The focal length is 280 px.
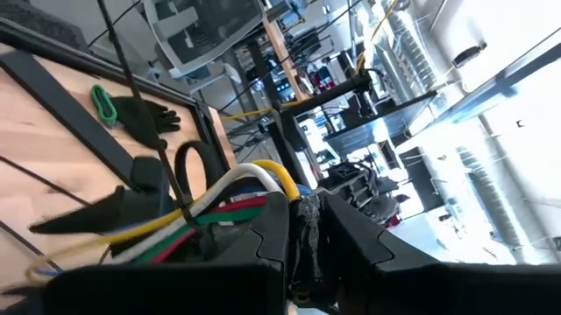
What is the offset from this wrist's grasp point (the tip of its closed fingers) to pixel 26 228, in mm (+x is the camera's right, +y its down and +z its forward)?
(-308, 60, 218)

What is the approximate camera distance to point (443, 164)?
4.095 metres

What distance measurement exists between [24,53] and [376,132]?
1.118m

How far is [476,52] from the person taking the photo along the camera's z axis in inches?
119.36

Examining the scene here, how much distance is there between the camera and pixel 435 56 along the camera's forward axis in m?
3.683

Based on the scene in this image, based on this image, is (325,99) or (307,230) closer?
(307,230)

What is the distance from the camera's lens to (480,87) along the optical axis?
2267mm

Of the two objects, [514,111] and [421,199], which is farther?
[421,199]

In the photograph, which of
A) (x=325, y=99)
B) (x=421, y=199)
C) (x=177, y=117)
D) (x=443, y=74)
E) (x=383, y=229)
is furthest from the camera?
(x=421, y=199)

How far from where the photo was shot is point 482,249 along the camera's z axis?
12.519 feet

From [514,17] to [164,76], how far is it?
2.955 metres

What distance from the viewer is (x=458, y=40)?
3.337 metres

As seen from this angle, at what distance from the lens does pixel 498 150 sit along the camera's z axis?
351.1 centimetres

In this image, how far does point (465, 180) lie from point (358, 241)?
4.479 m

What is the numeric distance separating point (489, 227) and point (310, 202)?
4.556 meters

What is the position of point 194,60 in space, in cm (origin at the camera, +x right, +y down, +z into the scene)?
(-53.8, -61.0, 172.3)

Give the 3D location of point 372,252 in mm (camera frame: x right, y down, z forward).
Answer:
(20, 21, 64)

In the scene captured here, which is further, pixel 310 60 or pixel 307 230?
pixel 310 60

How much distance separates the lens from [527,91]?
201.5 centimetres

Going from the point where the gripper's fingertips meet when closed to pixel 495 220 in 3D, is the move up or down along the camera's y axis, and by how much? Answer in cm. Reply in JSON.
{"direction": "down", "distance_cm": 72.6}

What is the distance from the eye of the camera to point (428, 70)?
3731 millimetres

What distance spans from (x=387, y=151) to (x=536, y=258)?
212.8 cm

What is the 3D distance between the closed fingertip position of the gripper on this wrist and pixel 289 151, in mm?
1019

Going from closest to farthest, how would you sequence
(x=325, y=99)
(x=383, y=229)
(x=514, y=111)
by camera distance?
(x=383, y=229) → (x=325, y=99) → (x=514, y=111)

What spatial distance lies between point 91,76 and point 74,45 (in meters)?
0.502

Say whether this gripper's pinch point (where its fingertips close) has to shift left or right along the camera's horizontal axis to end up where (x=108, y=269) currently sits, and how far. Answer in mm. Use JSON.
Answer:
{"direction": "left", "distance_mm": 32}

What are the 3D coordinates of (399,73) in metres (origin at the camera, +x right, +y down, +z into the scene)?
(1.695, -1.277, 4.106)
